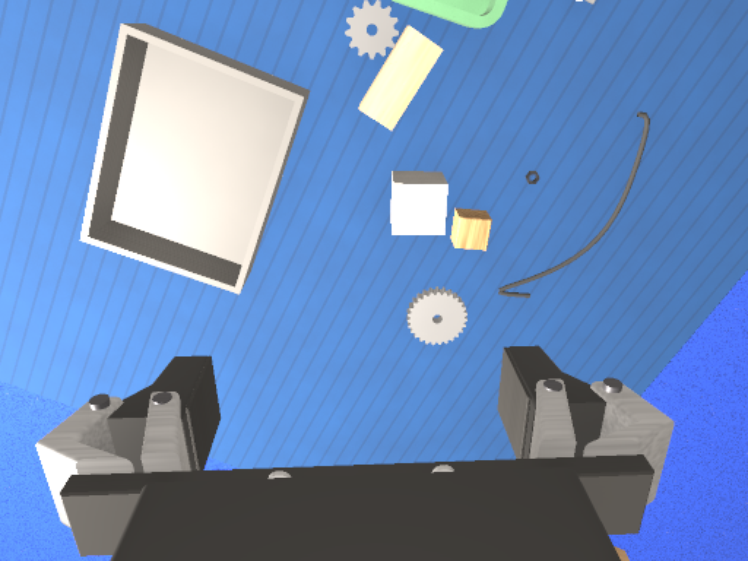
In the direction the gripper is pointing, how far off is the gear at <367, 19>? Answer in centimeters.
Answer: about 31.4 centimeters
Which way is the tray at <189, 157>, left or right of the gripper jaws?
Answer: left
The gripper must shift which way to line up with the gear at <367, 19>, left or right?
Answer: right
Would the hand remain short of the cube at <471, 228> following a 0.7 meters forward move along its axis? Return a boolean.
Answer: false
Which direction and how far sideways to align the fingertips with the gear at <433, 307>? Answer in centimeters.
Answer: right 7.0 centimeters
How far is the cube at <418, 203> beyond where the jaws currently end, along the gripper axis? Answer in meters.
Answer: about 0.280 meters
